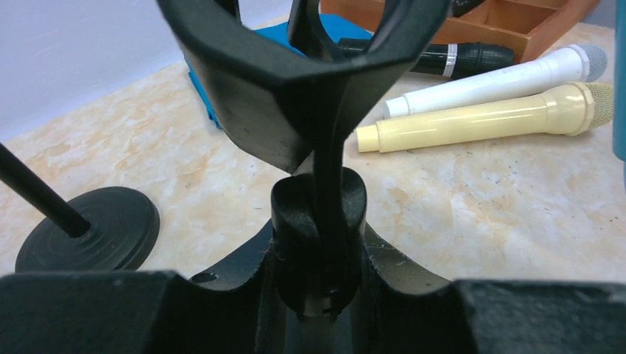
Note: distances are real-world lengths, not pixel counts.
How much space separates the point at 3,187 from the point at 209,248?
270 millimetres

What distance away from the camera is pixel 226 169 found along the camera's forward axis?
32.8 cm

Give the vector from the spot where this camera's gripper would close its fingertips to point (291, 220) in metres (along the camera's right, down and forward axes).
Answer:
(-0.007, -0.007, -0.062)

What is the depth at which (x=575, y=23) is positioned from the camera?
1.469 ft

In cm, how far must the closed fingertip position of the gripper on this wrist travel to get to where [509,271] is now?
16.4

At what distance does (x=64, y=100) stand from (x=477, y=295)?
58.6 centimetres

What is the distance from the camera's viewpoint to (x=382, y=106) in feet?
1.215

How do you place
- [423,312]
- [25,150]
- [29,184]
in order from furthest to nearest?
[25,150] → [29,184] → [423,312]

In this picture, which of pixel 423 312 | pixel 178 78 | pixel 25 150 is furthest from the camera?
pixel 178 78

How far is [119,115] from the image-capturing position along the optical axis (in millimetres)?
421

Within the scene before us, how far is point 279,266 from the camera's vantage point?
95mm

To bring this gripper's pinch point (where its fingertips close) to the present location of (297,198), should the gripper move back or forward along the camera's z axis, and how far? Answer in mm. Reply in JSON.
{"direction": "back", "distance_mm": 58}

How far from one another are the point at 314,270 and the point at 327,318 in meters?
0.024

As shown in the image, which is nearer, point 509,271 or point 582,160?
point 509,271

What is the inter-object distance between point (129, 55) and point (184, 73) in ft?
0.318

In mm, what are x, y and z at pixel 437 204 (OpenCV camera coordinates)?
(101, 23, 270)

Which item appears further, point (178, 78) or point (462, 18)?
point (178, 78)

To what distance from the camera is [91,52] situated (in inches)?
17.91

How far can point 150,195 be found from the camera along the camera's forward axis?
1.029 feet

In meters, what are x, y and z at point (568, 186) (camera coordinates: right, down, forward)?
(0.213, 0.008, 0.268)

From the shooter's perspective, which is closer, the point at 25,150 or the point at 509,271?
the point at 509,271

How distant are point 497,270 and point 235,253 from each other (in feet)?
0.677

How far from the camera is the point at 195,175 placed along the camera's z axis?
0.325 m

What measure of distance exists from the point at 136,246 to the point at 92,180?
13.5 cm

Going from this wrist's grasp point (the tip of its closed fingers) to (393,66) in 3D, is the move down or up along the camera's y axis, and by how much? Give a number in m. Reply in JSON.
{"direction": "up", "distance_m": 0.038}

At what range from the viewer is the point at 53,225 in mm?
273

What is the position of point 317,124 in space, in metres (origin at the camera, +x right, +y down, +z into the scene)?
(0.000, -0.010, 0.060)
